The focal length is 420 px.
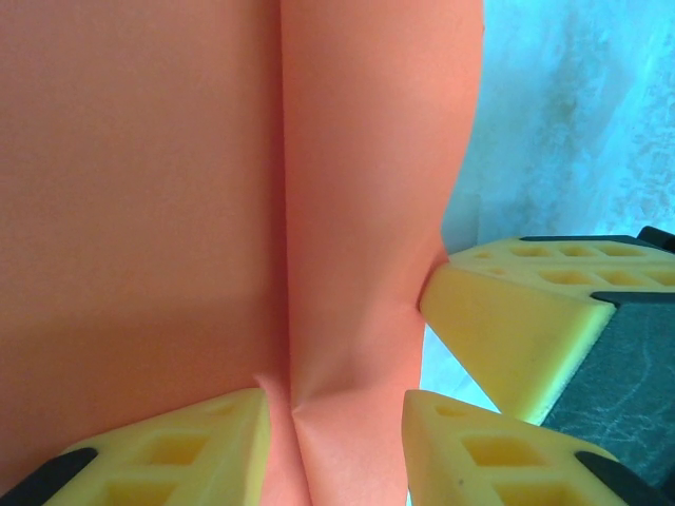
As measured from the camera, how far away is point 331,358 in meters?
0.10

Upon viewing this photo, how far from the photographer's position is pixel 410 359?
0.367 ft

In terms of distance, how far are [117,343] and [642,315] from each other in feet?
0.30

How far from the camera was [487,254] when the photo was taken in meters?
0.11

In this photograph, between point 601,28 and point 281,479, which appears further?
point 601,28

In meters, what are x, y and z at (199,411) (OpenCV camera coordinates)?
(-0.024, 0.029, 0.077)

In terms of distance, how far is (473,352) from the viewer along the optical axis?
9.2 cm

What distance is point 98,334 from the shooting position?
0.219 feet

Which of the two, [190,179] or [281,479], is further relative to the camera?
[281,479]

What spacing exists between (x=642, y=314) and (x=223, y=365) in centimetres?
7.8

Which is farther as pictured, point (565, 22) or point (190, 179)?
point (565, 22)

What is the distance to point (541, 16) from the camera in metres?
0.13

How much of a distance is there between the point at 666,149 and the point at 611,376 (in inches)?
10.58

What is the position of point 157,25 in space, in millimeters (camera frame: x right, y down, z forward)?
(-25, -34, 60)

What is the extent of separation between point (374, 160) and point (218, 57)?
0.03 meters

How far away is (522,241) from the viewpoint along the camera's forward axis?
0.393 ft

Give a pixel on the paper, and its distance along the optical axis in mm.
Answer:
[157,211], 68 mm

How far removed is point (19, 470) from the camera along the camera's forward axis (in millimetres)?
65
